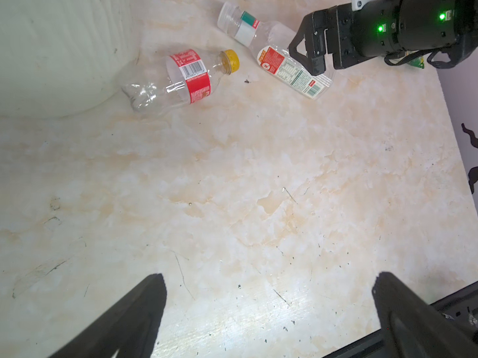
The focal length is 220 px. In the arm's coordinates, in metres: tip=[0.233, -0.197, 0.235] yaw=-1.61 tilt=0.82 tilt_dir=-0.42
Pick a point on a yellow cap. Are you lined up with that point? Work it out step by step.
Yellow cap: pixel (232, 56)
Going straight down, the gripper lands at: (202, 247)
Offset right in the picture ≈ 0.019 m
Offset up in the picture ≈ 0.252 m
Picture right, in the arm's axes = (cos(yaw), sin(yaw)) = (cos(-1.61), sin(-1.61)) = (-0.039, -0.999)
Picture up, in the arm's axes = (-sin(yaw), cos(yaw)) = (0.999, -0.039)
Move = offset right × picture right + offset up × picture up = 0.019 × (-0.039, -0.999) + 0.252 × (0.999, -0.039) = (0.251, -0.029) m
Target = tip + move = (0.233, -0.197) + (0.251, -0.029) = (0.484, -0.226) m
Length of the move = √(0.251² + (-0.029)²) = 0.253 m
Lined up (within 0.02 m)? 0.253 ≥ 0.02, so no
